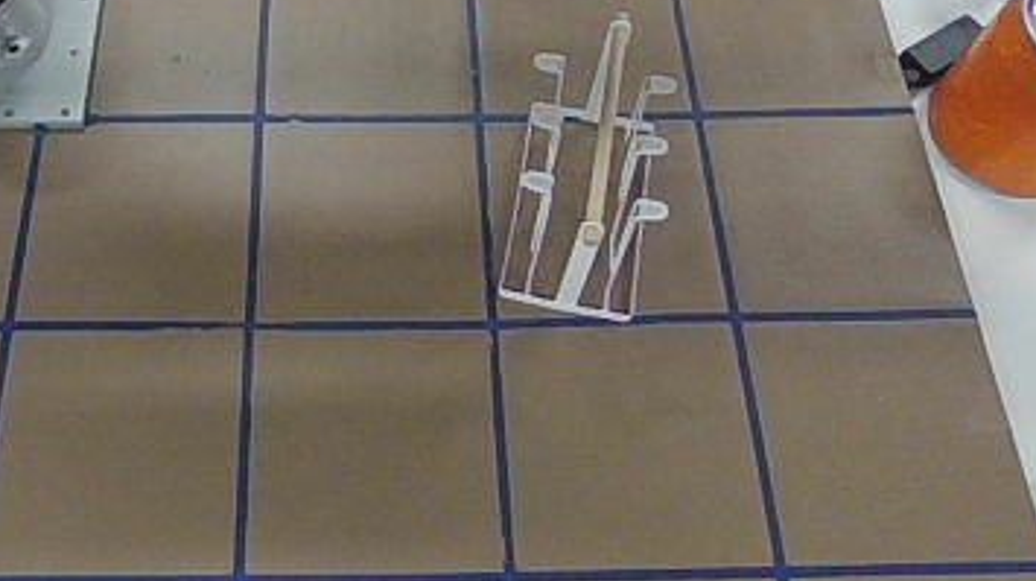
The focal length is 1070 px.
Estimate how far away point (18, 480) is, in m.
0.988
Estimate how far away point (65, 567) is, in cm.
95.2
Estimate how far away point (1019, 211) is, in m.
1.198
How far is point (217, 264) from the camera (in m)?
1.094
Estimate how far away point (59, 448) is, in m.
1.005
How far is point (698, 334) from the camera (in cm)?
105.4
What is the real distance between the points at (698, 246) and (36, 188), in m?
0.696
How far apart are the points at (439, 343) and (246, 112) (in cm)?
33.6
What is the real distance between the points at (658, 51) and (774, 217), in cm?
23.2
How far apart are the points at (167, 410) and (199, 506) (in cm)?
9.7
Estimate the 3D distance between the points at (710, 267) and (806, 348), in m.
0.118
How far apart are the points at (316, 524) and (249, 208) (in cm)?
33.0
